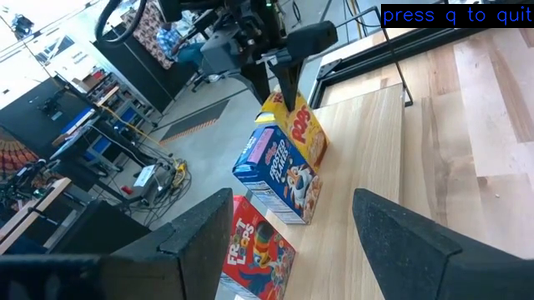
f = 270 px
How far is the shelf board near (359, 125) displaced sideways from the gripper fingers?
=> Right: 133 millimetres
